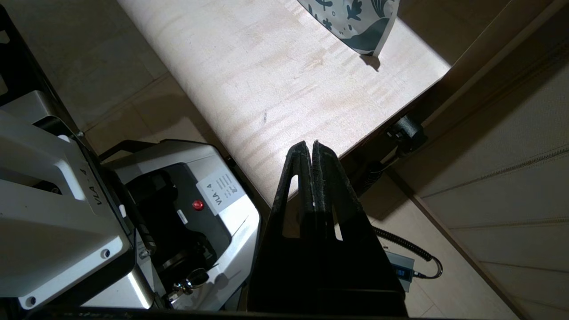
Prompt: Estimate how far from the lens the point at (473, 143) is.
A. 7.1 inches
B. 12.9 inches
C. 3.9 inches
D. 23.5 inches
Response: D

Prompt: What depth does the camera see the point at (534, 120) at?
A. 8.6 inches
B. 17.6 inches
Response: B

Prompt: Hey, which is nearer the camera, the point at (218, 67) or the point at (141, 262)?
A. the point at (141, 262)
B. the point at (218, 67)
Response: B

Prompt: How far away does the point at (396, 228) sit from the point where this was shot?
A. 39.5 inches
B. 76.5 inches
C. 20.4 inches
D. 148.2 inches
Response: A

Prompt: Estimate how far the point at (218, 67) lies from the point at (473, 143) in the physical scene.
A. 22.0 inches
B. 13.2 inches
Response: A

